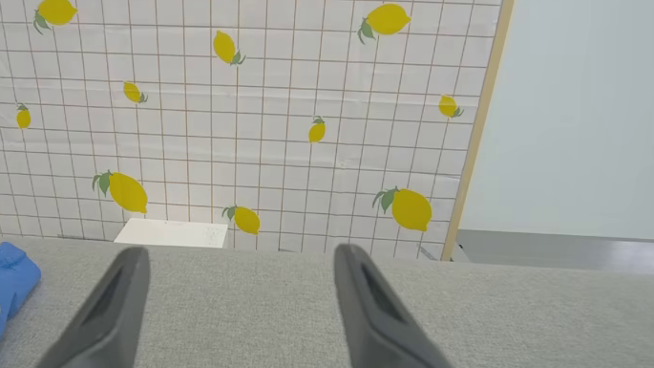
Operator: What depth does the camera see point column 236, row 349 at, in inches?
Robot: 12.3
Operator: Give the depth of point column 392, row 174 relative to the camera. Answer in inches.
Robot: 38.2
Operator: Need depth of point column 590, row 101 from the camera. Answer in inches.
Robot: 45.1
